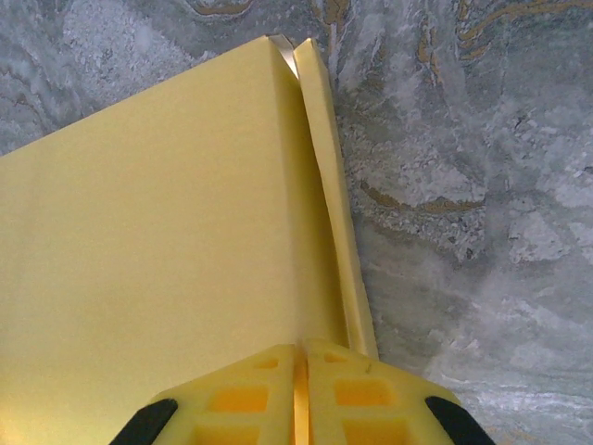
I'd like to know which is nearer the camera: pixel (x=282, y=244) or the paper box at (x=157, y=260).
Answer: pixel (x=282, y=244)
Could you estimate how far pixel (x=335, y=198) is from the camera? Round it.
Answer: approx. 11 cm
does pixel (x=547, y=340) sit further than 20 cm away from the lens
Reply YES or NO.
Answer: NO
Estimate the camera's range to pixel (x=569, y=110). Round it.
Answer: approx. 10 cm
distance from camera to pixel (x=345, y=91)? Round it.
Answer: approx. 13 cm
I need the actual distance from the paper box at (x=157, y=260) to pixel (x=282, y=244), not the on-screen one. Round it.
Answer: approx. 5 cm
